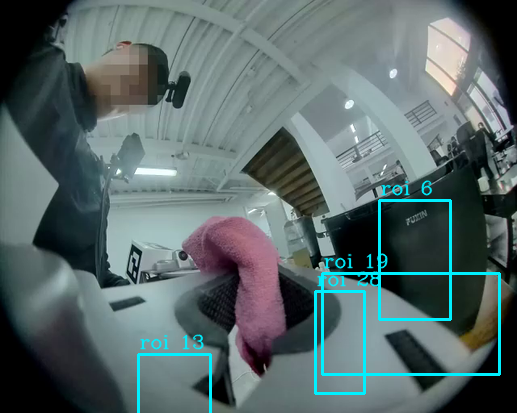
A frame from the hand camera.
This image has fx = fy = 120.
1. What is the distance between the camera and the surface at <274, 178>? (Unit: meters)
2.89
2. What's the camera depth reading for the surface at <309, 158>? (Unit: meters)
1.45
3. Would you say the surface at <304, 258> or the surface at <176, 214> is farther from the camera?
surface at <176, 214>
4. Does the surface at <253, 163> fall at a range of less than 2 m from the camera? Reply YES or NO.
NO.
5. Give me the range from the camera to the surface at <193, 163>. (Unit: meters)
2.28
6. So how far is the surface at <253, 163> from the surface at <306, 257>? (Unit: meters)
2.21
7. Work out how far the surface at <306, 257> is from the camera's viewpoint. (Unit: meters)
2.08
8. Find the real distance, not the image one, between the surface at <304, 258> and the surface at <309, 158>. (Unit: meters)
1.73
